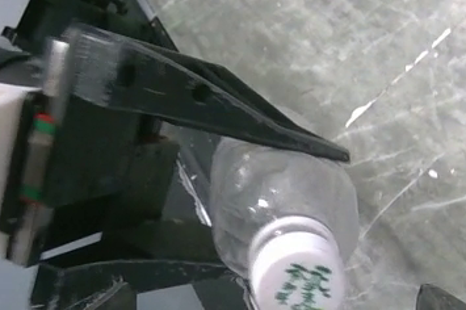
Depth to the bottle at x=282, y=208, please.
It's 0.184 m away.
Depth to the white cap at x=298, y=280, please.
It's 0.157 m away.
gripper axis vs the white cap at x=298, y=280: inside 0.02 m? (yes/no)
Yes.
